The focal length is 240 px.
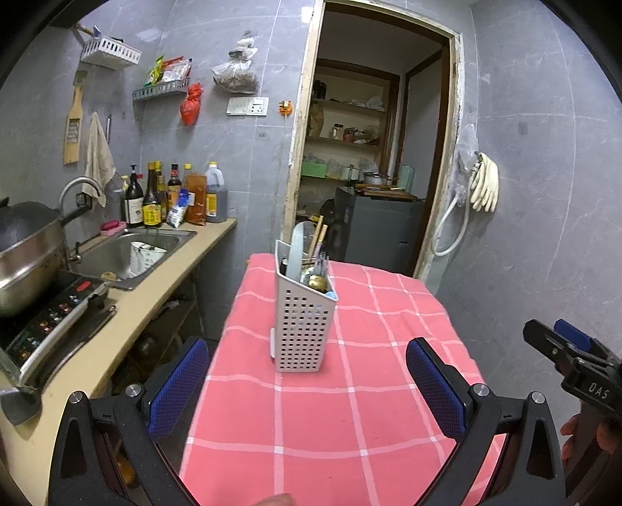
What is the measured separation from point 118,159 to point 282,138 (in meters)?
0.730

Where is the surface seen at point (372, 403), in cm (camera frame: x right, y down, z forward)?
(9.3, 18.9, 29.8)

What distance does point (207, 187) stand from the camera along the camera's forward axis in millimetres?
836

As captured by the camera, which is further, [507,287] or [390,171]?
[390,171]

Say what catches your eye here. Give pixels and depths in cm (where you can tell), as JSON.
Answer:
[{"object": "counter", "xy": [128, 304], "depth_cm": 39.4}, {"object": "doorway", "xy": [373, 164], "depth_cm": 199.8}, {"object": "induction hob", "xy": [51, 323]}, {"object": "red checked cloth", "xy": [350, 409], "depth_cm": 28.8}, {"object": "steel pot", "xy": [27, 265]}, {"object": "white perforated utensil holder", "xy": [303, 327], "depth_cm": 29.9}]

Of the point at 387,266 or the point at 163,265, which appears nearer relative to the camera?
the point at 163,265

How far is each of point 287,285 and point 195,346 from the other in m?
0.175

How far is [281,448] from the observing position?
0.728 ft

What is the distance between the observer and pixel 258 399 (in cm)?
28.0

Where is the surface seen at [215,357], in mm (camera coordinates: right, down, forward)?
(-139, 131, 328)

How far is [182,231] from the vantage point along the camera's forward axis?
795 mm

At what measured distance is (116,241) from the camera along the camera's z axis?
69.8 centimetres

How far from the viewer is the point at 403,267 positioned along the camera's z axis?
1548mm

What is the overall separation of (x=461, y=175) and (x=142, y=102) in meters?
1.527

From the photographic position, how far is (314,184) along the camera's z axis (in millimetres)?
2217

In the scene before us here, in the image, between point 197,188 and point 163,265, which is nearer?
point 163,265

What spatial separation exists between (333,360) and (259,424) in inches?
6.40

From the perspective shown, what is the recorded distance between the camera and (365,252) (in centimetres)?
148.3
